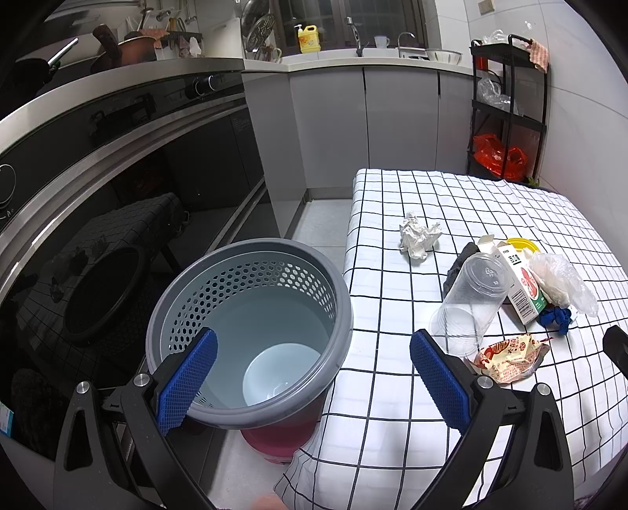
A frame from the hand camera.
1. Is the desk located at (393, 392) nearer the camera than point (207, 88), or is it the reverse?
the desk located at (393, 392)
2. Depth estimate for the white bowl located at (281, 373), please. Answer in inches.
17.1 in
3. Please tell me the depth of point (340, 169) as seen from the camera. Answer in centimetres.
120.0 cm
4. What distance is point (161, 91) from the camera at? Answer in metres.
0.280 m
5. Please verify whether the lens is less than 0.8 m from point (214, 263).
yes
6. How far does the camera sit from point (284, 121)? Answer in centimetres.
90.6 cm
